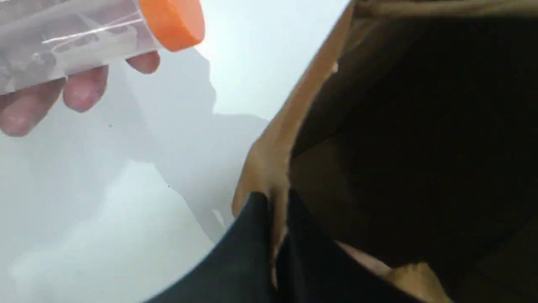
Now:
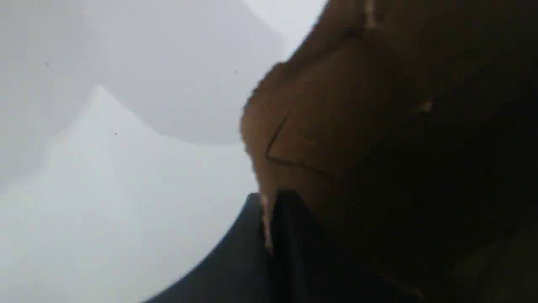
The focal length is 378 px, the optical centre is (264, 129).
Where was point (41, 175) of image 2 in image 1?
[99, 221]
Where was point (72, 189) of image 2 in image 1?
[125, 233]
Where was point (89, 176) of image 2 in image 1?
[140, 222]
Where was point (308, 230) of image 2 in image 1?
on the gripper
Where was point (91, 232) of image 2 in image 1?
[142, 273]
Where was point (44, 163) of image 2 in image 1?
[101, 210]
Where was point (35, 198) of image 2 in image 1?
[93, 242]
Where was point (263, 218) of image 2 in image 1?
on the gripper
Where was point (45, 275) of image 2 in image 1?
out of view
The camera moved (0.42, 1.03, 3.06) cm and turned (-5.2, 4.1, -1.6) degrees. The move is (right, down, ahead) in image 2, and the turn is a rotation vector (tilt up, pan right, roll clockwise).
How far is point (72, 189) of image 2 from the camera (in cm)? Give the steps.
In image 1: (125, 233)
Lens distortion: small
With the camera's turn undone = (125, 233) rotated by (5.2, -4.1, 1.6) degrees = (94, 195)
Shift in x = 94 − 72 = 22 px
Pixels from centre = 94 − 264 = -170 px
Depth = (focal length × move right − pixels from centre × move ahead) ÷ shift = (378 × 0.42 − (-170) × 3.06) ÷ 22 = (158.76 − (-520.2)) ÷ 22 = 678.96 ÷ 22 = 30.9 cm
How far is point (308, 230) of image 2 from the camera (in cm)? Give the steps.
In image 1: it moves with the camera, so can't triangulate
Estimated depth ≈ 9.0 cm
